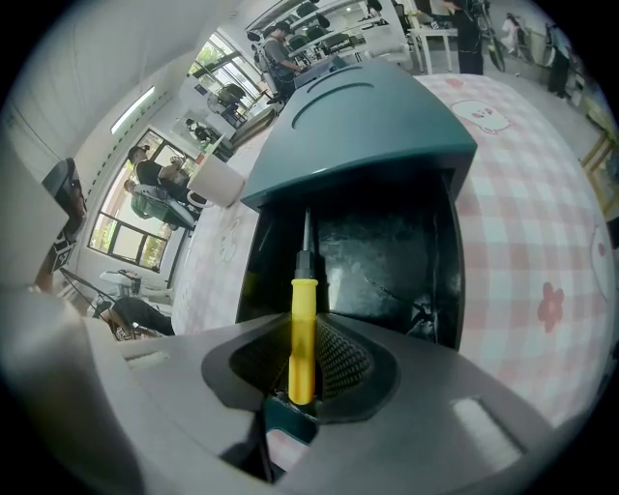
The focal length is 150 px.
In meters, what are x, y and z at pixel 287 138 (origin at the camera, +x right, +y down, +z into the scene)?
(-0.015, -0.089, 0.107)

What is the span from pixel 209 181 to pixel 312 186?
23.8cm

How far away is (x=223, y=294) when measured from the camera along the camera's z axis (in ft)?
0.651

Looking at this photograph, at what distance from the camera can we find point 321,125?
9.1 centimetres

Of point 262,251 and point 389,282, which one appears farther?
point 262,251

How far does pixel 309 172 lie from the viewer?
0.258 ft

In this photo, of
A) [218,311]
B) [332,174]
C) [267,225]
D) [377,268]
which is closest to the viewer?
[332,174]

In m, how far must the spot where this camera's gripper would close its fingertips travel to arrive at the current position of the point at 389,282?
0.071

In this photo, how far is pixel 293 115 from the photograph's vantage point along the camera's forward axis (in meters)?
0.123

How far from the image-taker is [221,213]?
30.5 centimetres

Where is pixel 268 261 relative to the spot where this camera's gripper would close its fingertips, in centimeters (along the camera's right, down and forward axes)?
(-2.4, -3.9, 1.2)

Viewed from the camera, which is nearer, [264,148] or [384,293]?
[384,293]

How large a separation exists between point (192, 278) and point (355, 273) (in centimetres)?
35.6

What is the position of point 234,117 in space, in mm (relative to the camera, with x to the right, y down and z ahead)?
(-2499, -4456, 3866)

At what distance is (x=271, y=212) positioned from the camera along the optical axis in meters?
0.120

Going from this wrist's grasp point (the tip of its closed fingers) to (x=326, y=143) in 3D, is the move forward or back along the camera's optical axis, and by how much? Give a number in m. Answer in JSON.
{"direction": "back", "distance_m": 0.027}

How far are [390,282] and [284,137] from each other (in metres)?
0.142

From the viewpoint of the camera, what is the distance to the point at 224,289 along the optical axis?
20.1 centimetres

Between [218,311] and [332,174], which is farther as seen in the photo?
[218,311]

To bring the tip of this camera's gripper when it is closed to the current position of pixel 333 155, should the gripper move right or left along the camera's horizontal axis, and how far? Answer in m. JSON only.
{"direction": "right", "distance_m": 0.022}

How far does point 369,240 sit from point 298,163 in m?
0.072

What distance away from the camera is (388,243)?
9.5 centimetres

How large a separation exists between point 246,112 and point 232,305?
692.9 cm

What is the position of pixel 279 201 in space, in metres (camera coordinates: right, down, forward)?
(-0.020, -0.033, 0.108)

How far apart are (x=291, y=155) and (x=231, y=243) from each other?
18.8cm

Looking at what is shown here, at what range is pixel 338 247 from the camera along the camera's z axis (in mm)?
115

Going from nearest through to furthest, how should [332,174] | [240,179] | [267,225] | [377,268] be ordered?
[332,174]
[377,268]
[267,225]
[240,179]
